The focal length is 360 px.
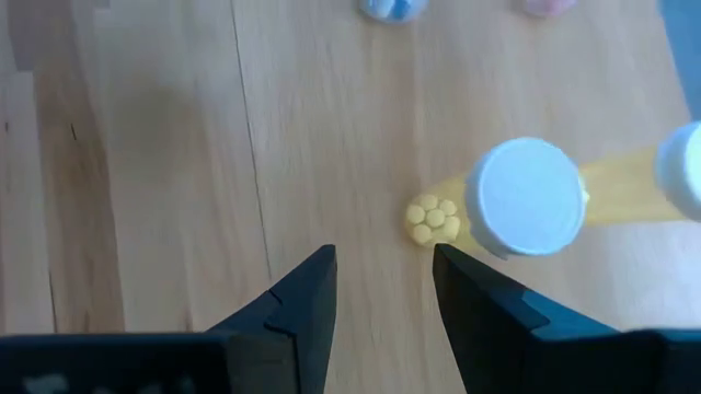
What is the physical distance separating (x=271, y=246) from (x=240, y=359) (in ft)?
0.30

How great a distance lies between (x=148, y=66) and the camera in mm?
266

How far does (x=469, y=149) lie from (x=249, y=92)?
0.288ft

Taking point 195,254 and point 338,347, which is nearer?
point 338,347

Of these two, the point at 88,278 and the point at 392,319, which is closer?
the point at 392,319

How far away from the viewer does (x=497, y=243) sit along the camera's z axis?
3.04 inches

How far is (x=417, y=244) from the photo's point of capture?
0.13 metres

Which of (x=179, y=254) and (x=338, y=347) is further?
(x=179, y=254)

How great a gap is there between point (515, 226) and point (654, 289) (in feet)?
0.38

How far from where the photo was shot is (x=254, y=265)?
10.25 inches

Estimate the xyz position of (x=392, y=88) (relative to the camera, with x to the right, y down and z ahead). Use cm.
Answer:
(1.4, -4.3, 14.0)

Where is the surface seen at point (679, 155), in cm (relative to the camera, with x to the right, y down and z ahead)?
(7.8, -1.0, 8.6)

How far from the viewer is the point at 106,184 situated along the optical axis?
0.826 ft

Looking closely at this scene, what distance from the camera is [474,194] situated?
3.05 inches

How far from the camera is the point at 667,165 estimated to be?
88 mm

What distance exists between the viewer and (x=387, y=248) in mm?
132

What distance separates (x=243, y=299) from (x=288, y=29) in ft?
0.63

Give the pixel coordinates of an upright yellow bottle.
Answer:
[526,199]
